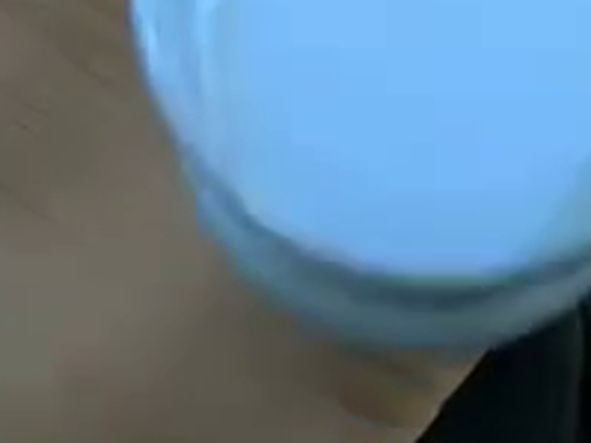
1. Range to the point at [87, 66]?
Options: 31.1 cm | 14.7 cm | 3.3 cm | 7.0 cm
14.7 cm
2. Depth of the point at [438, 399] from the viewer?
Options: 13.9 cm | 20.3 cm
13.9 cm
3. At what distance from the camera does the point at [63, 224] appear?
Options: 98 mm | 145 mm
145 mm
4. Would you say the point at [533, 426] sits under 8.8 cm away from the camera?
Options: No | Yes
Yes
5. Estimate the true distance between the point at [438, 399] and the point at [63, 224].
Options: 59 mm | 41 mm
59 mm
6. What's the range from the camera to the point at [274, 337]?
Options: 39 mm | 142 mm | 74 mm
142 mm
